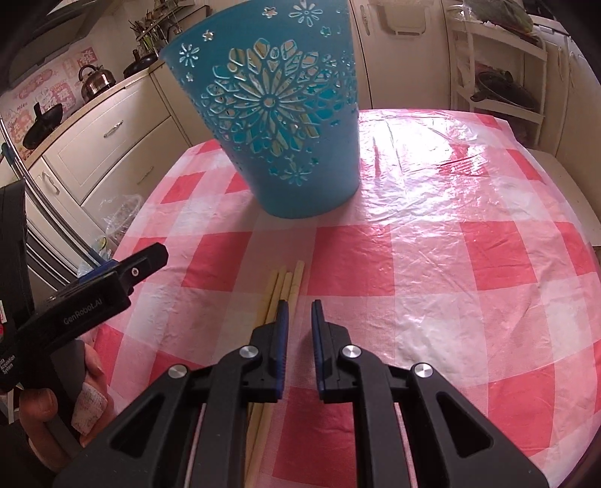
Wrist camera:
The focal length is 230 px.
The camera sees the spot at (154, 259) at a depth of 138 millimeters.
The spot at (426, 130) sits 218 millimeters from the camera.
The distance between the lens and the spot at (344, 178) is 165 millimeters.
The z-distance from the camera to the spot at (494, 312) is 98 millimeters.
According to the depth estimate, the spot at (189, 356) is 134 millimeters from the camera.
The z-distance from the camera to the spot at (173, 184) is 287 millimeters.
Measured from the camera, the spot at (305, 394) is 106 millimeters away.
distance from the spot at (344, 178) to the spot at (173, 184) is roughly 252 millimeters
